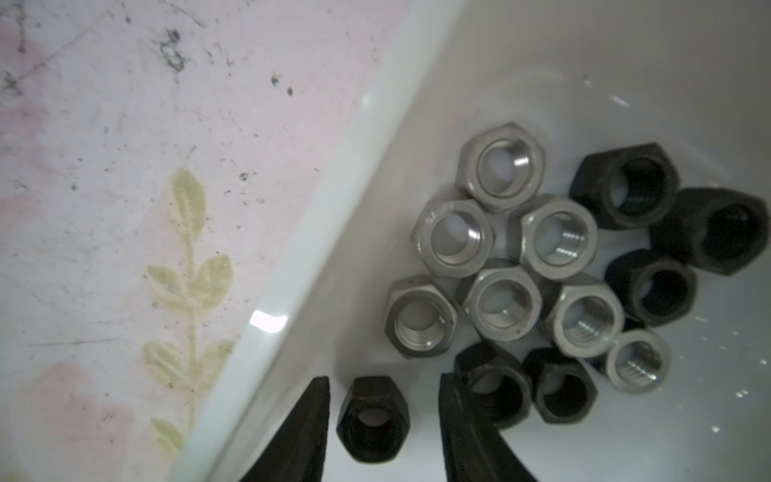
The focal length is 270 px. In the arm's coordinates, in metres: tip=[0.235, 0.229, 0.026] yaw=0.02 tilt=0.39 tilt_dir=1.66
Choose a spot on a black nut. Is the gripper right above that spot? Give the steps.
Black nut: at (374, 417)
Spot straight below the gripper: (383, 388)
Gap right in the image ≈ -0.003 m
Gap up in the image ≈ -0.015 m
Image right, in the arm's axes = (cos(yaw), sin(yaw)) = (cos(0.02), sin(0.02)) = (1.000, 0.020)
Image up, in the arm's axes = (-sin(yaw), cos(yaw)) = (-0.020, 1.000)
Move = gap right · image right + gap up · image up = -0.003 · (1.000, 0.020) + (-0.015) · (-0.020, 1.000) = (-0.003, -0.015) m
Target = tip + move = (0.235, 0.229) + (-0.003, -0.015) = (0.232, 0.214) m
Length of the move = √((-0.003)² + (-0.015)²) = 0.015 m
Lined up (within 0.02 m)? 0.015 < 0.02, so yes
